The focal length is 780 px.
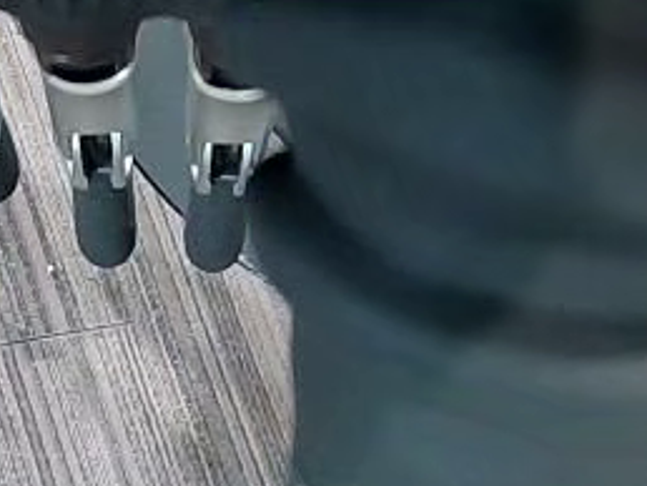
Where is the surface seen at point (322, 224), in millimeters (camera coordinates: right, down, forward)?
(0, -1, 68)

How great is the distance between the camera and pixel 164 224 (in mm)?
731

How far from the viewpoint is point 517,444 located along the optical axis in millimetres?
82

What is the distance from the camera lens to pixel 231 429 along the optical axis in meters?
0.662

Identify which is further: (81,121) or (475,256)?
(81,121)

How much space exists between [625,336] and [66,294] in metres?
0.625

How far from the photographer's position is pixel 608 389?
0.072 meters

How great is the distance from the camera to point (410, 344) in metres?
0.070

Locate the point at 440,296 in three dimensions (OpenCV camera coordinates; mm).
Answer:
(9, 5, 65)

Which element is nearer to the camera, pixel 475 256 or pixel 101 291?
pixel 475 256

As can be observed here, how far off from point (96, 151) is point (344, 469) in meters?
0.112

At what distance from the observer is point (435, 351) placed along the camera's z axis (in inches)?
2.78

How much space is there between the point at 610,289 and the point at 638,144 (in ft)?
0.052

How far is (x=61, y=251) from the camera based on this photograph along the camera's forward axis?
26.07 inches

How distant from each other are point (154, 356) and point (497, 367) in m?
0.614

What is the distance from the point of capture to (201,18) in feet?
0.241

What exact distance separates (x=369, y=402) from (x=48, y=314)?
597 millimetres

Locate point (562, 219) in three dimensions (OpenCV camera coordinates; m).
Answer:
(0.015, -0.001, 0.055)

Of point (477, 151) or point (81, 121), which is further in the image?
point (81, 121)

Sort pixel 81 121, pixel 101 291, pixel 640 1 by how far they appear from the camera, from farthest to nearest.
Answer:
pixel 101 291, pixel 81 121, pixel 640 1

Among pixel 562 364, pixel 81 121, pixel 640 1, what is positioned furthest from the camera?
pixel 81 121

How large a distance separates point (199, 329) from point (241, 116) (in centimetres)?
57.6

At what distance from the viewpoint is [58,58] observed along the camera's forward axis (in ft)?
0.356
